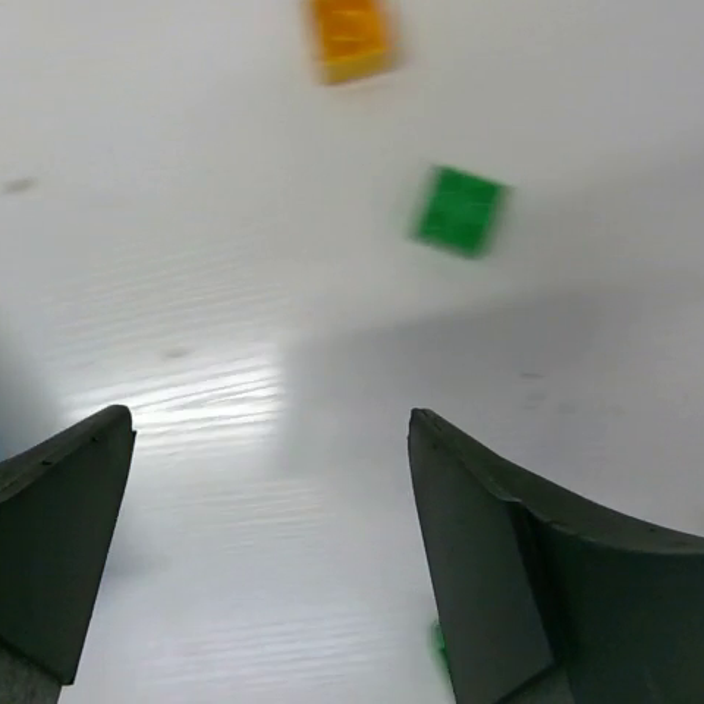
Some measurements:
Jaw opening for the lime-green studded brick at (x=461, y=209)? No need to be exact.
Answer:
3 centimeters
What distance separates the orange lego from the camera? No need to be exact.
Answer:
25 centimeters
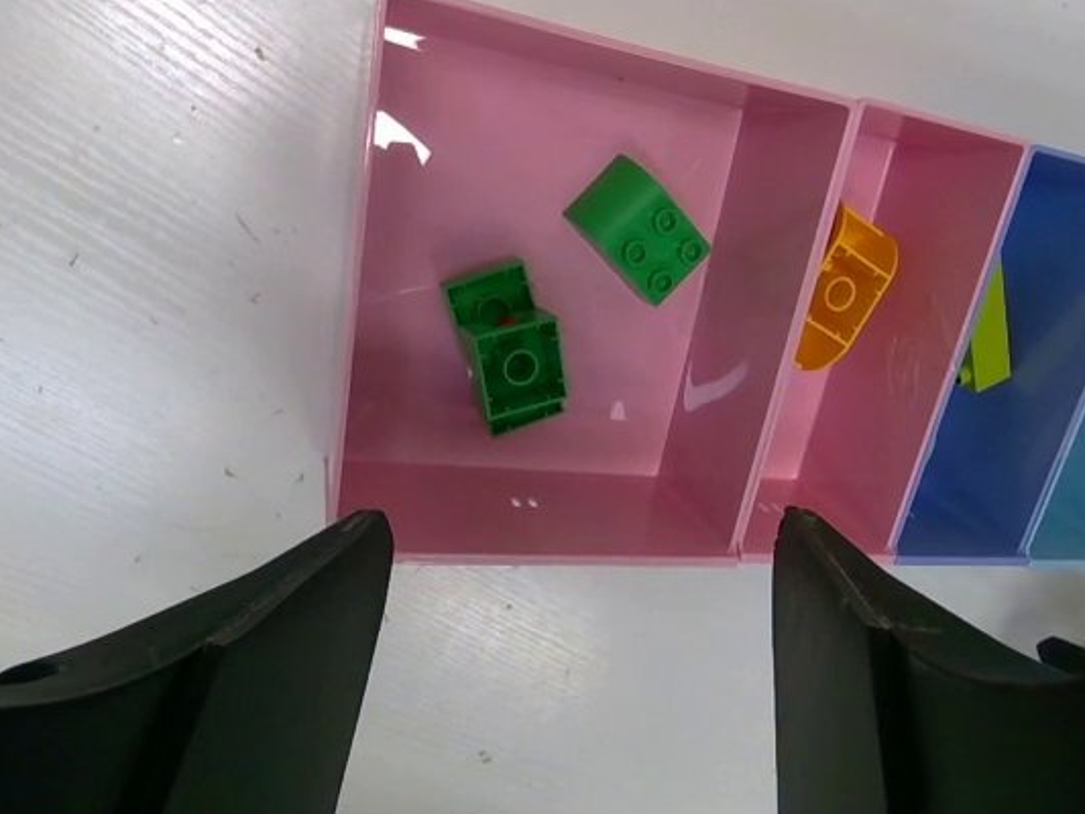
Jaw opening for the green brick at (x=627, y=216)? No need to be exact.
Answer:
3 centimeters
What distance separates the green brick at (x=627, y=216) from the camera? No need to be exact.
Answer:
29 centimeters
